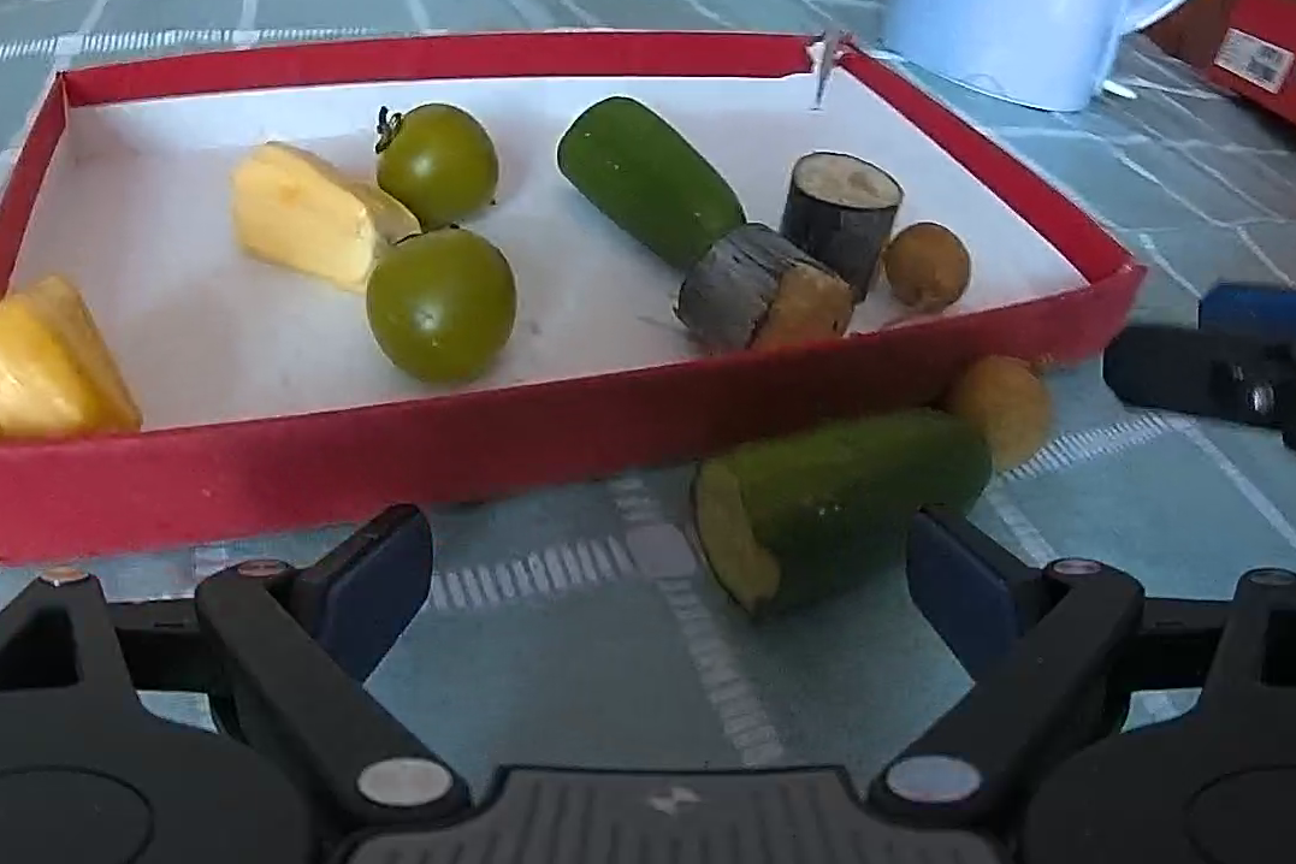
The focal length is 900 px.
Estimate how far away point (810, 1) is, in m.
0.58
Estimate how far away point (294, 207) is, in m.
0.22
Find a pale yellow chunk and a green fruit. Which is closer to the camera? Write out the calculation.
Pale yellow chunk: pixel (303, 214), depth ≈ 21.7 cm
Green fruit: pixel (437, 290), depth ≈ 19.2 cm
Depths: 19.2 < 21.7
Answer: green fruit
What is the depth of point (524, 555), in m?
0.17
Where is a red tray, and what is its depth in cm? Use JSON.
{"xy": [35, 502], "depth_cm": 13.0}
